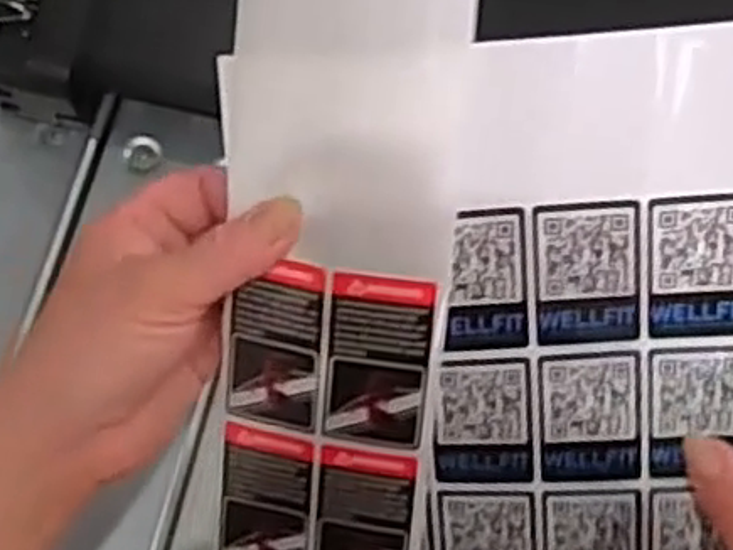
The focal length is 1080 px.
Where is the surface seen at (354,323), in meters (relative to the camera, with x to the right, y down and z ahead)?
(-0.004, 0.016, 0.366)

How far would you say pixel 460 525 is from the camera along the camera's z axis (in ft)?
1.31

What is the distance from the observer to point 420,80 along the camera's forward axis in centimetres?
33.3

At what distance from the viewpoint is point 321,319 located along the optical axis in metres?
0.37

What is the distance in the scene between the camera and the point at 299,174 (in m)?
0.35

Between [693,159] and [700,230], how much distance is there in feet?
0.08

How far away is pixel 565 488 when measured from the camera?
38.8 centimetres

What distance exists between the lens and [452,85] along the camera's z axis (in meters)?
0.33

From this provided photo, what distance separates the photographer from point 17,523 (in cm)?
34.0

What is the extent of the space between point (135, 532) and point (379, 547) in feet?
0.65

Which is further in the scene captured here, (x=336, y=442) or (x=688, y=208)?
(x=336, y=442)

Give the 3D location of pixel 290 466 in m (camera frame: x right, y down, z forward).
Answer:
(-0.028, 0.068, 0.395)

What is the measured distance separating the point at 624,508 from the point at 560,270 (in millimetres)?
94

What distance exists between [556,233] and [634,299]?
0.113ft

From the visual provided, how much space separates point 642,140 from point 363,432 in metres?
0.14

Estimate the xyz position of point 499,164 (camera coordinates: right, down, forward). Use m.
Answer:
(0.042, -0.035, 0.344)

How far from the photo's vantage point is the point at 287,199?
0.35 metres

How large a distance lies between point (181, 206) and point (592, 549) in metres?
0.19

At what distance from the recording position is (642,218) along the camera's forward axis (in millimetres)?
350
